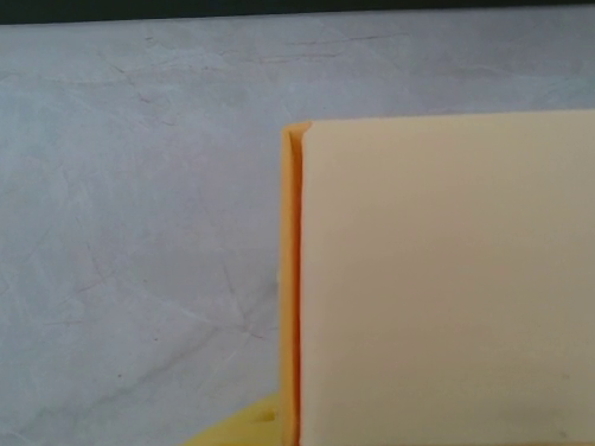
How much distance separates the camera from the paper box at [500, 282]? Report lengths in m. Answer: Seen from the camera, the paper box at [500, 282] lies at a depth of 0.050 m.
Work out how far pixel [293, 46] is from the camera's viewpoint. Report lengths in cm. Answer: The estimated depth of pixel [293, 46] from the camera is 18.8 cm.
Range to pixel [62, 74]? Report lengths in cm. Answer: The estimated depth of pixel [62, 74] from the camera is 19.5 cm.
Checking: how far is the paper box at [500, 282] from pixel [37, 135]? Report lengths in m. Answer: The Euclidean distance from the paper box at [500, 282] to pixel [37, 135] measures 0.188 m.
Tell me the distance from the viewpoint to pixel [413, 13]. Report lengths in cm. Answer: The distance from the camera to pixel [413, 13] is 18.7 cm.
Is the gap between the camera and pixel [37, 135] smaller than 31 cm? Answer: Yes.
